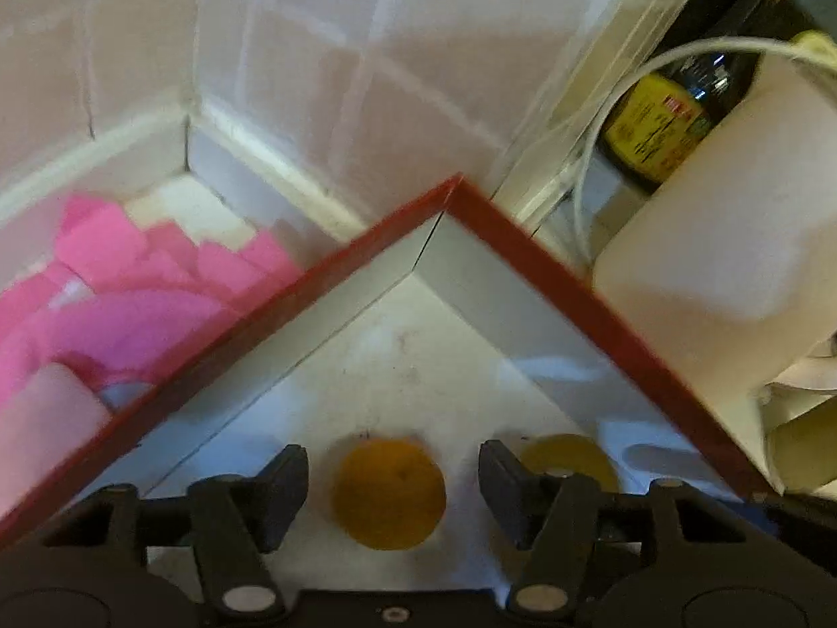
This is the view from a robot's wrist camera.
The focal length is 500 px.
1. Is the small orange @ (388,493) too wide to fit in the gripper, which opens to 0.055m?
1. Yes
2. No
2. No
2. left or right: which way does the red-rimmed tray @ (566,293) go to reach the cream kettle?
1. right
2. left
1. right
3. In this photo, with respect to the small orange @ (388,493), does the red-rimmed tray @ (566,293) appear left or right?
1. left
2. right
2. right
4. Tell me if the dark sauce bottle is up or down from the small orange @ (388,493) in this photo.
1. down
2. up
2. up
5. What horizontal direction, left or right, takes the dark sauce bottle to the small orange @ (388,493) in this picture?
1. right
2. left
2. left
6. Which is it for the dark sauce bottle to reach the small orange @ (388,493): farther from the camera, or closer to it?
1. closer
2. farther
1. closer
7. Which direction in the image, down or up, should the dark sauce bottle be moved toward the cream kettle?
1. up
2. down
2. down
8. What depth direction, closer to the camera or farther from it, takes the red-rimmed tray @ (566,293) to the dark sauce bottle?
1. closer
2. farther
2. farther
